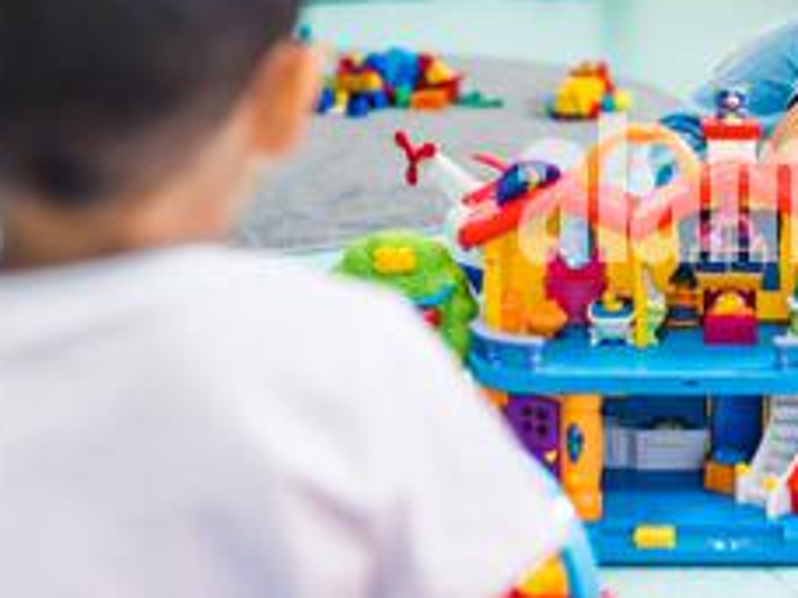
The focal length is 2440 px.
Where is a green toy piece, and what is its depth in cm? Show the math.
Pixel: (418, 281)
Edges: (362, 239), (470, 319)
Apparent size = √((470 - 362)² + (319 - 239)²) = 134 px
True size ≈ 13.9 cm
Depth = focal length × true size / apparent size = 2440 × 13.9 / 134 = 253.1 cm
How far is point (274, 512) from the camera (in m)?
1.521
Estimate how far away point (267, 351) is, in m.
1.518
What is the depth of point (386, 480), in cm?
153.8
